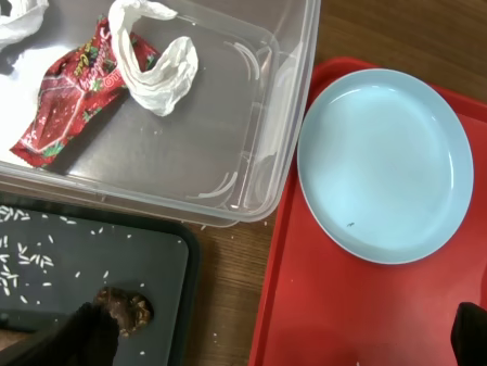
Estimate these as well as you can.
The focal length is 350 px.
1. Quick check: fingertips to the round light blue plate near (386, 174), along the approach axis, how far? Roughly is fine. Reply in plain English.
Ignoring sideways offset, the round light blue plate is ahead of the fingertips along the gripper's axis by 25 centimetres.
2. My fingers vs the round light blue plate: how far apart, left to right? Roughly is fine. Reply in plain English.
To line the gripper up with the round light blue plate, it needs to move 10 centimetres to the right.
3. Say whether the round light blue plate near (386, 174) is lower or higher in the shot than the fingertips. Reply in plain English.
The round light blue plate near (386, 174) is higher in the shot.
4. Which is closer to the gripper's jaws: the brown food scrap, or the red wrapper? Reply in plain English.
Of the brown food scrap and the red wrapper, the manipulator's fingertips sit nearer to the brown food scrap.
